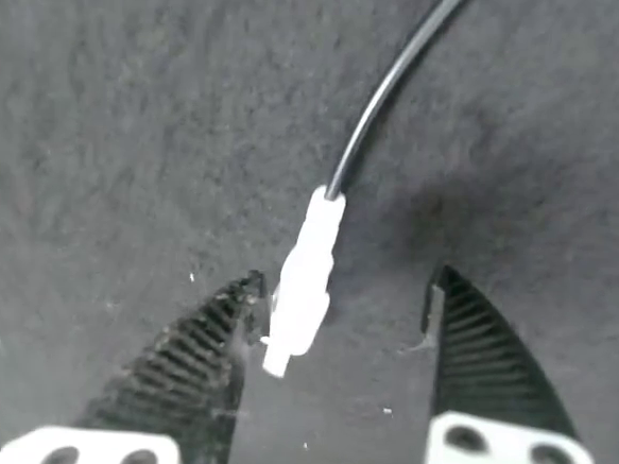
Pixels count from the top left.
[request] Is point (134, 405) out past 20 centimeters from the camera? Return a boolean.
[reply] False
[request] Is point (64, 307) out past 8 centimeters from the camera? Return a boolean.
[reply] True
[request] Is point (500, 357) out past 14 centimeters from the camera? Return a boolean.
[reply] False
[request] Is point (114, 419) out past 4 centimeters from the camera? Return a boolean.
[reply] True
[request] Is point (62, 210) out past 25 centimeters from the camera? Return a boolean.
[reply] False
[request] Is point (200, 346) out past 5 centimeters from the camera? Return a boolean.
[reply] True
